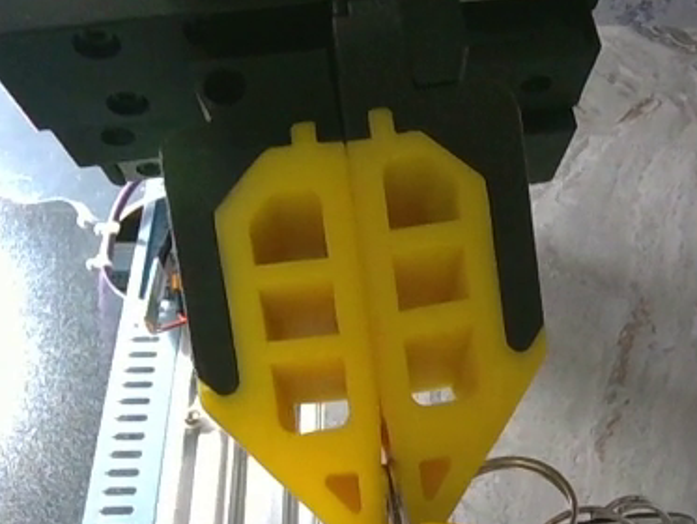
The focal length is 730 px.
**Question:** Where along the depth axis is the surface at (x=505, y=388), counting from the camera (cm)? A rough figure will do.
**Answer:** The depth is 10 cm.

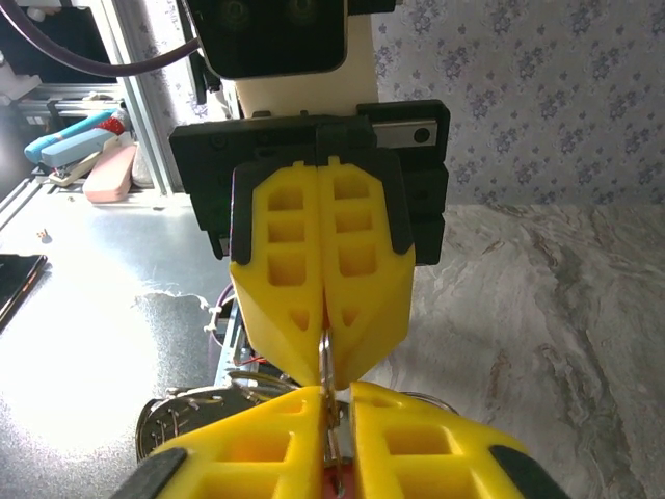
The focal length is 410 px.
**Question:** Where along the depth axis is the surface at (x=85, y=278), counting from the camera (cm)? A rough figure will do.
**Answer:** The depth is 59 cm.

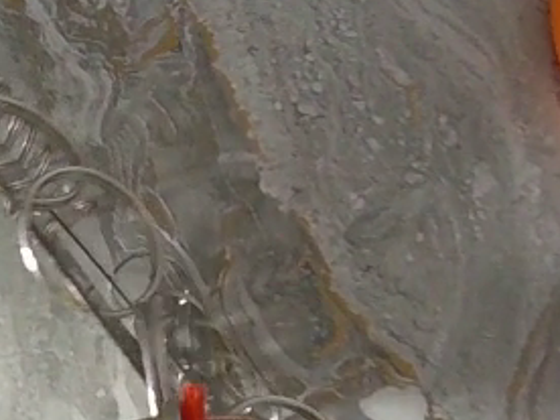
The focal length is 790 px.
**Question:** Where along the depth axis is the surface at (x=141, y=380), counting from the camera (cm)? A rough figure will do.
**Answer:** The depth is 23 cm.

